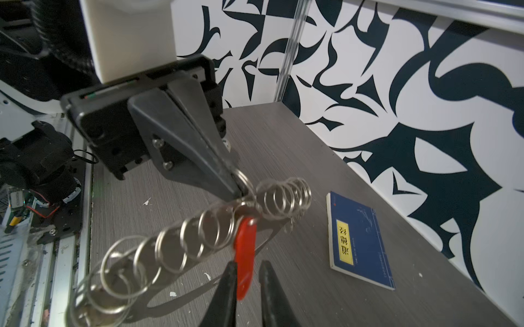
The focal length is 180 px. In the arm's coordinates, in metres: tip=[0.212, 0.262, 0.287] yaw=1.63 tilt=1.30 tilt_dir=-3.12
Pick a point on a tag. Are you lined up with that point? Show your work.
Tag: at (246, 235)
Where the gripper would land, going straight down: (246, 274)
Offset right in the picture ≈ -0.002 m
Offset up in the picture ≈ 0.015 m
Picture right, in the arm's axes = (cos(yaw), sin(yaw)) = (cos(1.63), sin(1.63)) = (-0.059, 0.998)
Picture up, in the arm's axes = (-sin(yaw), cos(yaw)) = (-0.998, -0.059)
Move = offset right × picture right + offset up × picture up = -0.002 × (-0.059, 0.998) + 0.015 × (-0.998, -0.059) = (-0.015, -0.003) m
New position = tip + move = (0.212, 0.262) + (-0.015, -0.003) = (0.197, 0.259) m
Distance to move = √((-0.015)² + (-0.003)²) = 0.015 m
Lined up (within 0.02 m)? 0.015 < 0.02, so yes
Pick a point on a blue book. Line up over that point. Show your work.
Blue book: at (357, 252)
Where the gripper would land, going straight down: (246, 274)
Offset right in the picture ≈ 0.282 m
Offset up in the picture ≈ 0.138 m
Picture right, in the arm's axes = (cos(yaw), sin(yaw)) = (cos(1.63), sin(1.63)) = (-0.059, 0.998)
Picture up, in the arm's axes = (-sin(yaw), cos(yaw)) = (-0.998, -0.059)
Move = offset right × picture right + offset up × picture up = 0.282 × (-0.059, 0.998) + 0.138 × (-0.998, -0.059) = (-0.154, 0.273) m
New position = tip + move = (0.212, 0.262) + (-0.154, 0.273) = (0.058, 0.535) m
Distance to move = √((-0.154)² + 0.273²) = 0.313 m
Lined up before the move (within 0.02 m)? 0.313 ≥ 0.02, so no
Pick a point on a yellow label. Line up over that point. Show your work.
Yellow label: at (342, 228)
Where the gripper would land, going straight down: (246, 274)
Offset right in the picture ≈ 0.265 m
Offset up in the picture ≈ 0.188 m
Picture right, in the arm's axes = (cos(yaw), sin(yaw)) = (cos(1.63), sin(1.63)) = (-0.059, 0.998)
Picture up, in the arm's axes = (-sin(yaw), cos(yaw)) = (-0.998, -0.059)
Move = offset right × picture right + offset up × picture up = 0.265 × (-0.059, 0.998) + 0.188 × (-0.998, -0.059) = (-0.203, 0.253) m
New position = tip + move = (0.212, 0.262) + (-0.203, 0.253) = (0.009, 0.515) m
Distance to move = √((-0.203)² + 0.253²) = 0.324 m
Lined up before the move (within 0.02 m)? 0.324 ≥ 0.02, so no
